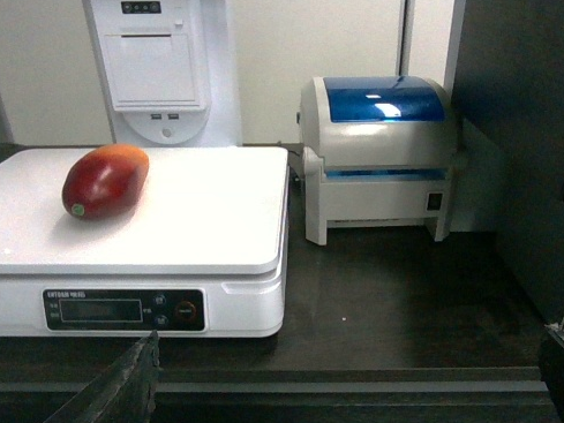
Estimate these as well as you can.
For my lab report, what is the width of the mango? [cm] Just the number. 6.7
